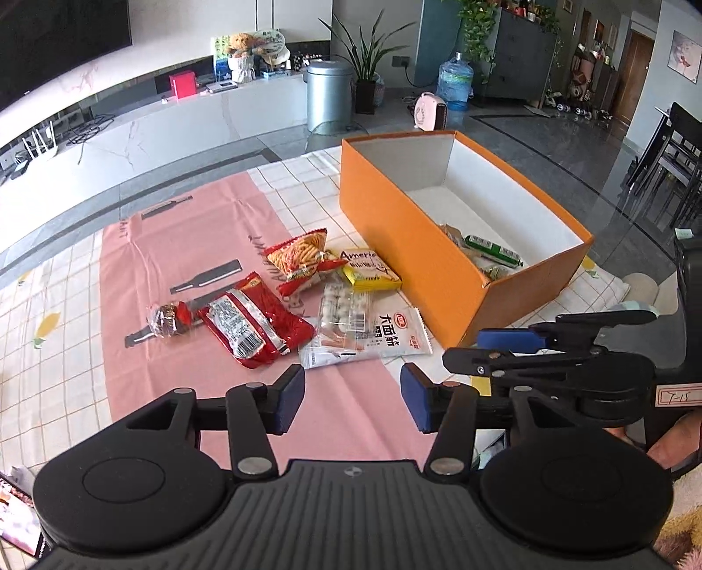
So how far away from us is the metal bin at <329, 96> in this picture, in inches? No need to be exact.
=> I'd say 59 in.
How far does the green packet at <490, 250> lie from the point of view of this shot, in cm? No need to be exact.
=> Somewhere near 43 cm.
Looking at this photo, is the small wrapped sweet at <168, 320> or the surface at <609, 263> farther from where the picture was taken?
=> The surface at <609, 263> is farther.
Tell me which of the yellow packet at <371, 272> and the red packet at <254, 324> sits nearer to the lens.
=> Looks like the red packet.
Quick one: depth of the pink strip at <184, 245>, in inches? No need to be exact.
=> About 17 in.
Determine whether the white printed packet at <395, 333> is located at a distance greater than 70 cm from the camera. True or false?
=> False
